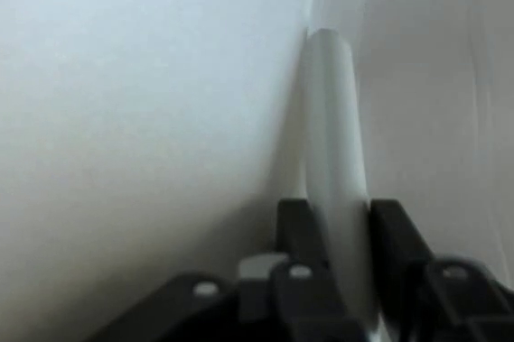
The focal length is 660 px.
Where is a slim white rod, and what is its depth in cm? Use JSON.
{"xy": [329, 107], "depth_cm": 17.4}
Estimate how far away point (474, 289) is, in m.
0.122
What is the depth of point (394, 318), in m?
0.148
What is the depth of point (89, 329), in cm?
12.8
